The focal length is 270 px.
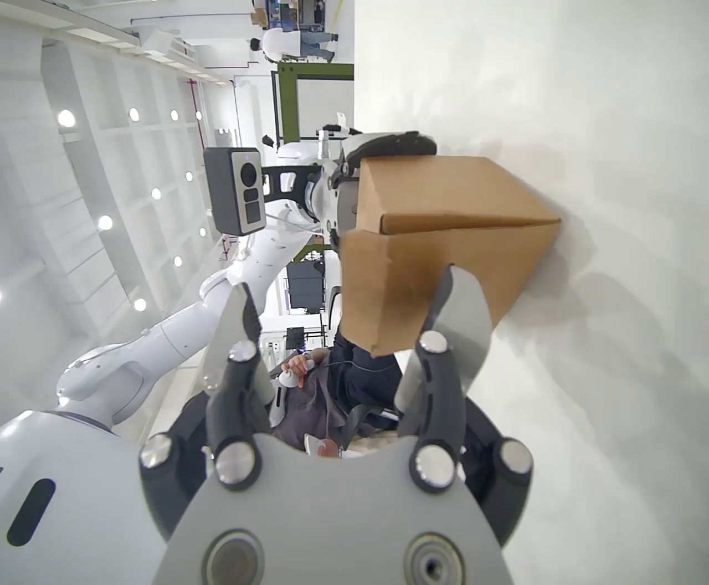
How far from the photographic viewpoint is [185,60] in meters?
4.778

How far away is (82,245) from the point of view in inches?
151.14

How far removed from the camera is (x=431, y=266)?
0.383 feet

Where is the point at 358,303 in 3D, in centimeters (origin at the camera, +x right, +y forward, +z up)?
(0.6, 13.1, -1.2)

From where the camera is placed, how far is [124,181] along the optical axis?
4366 millimetres

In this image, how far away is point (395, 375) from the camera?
2.301 ft

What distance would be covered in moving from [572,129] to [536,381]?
130mm

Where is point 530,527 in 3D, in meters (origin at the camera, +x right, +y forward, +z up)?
(0.117, 0.146, -0.157)

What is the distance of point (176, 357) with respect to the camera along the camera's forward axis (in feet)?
1.574

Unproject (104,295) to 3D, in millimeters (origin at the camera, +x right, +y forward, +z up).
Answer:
(-3966, 4109, -269)

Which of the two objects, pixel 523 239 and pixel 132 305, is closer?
pixel 523 239

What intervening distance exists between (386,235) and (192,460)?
9.7 cm

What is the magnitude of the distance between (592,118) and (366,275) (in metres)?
0.118

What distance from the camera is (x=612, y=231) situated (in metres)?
0.097

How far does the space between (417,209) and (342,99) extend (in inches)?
36.17

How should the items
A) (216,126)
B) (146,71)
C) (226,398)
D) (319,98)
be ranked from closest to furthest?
(226,398) → (319,98) → (146,71) → (216,126)

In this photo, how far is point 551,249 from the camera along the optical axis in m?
0.126

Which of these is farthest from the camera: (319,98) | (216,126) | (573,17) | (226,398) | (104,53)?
(216,126)

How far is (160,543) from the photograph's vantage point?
10.54 inches

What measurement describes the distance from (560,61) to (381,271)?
0.131 m

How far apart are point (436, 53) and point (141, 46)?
6469 mm

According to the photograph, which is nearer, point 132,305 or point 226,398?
point 226,398

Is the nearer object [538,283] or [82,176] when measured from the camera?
[538,283]
